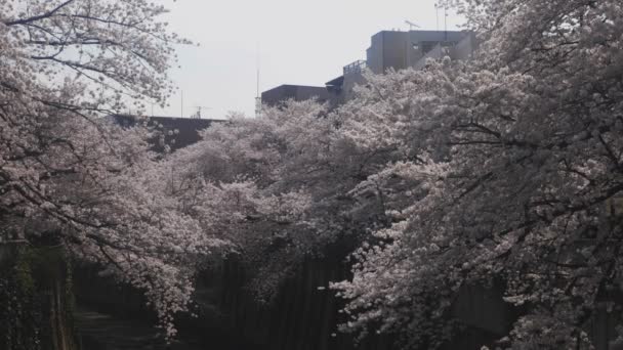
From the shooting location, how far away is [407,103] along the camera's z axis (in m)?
12.4

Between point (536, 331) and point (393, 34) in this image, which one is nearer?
point (536, 331)

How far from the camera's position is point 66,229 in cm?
1494

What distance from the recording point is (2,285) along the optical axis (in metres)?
12.8

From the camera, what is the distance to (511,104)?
30.3 ft

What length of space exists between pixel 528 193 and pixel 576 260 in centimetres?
253

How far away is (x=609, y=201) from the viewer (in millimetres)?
9719

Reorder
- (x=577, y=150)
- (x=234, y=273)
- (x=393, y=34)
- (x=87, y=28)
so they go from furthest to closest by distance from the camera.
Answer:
(x=393, y=34) > (x=234, y=273) > (x=87, y=28) > (x=577, y=150)

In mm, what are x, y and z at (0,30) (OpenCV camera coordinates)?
(-3875, -1806, 10273)

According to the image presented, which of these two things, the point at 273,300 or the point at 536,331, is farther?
the point at 273,300

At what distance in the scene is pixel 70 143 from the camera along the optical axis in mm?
13867

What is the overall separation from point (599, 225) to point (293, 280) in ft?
69.1

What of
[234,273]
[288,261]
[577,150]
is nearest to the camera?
[577,150]

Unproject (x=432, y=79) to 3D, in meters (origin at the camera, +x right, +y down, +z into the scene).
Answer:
(1.60, -1.26, 10.86)

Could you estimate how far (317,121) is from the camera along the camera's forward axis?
31.4 meters

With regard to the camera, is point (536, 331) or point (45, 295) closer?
point (536, 331)

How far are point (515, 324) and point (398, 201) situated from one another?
6056mm

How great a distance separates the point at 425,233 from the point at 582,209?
7.27 feet

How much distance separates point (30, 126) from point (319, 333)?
15898mm

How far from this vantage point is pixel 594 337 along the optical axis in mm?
12383

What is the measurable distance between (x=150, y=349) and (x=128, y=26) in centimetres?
2401

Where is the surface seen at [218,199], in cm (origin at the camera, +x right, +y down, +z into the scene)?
(-332, 86, 2950)

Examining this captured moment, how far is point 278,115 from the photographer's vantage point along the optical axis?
41.0 metres
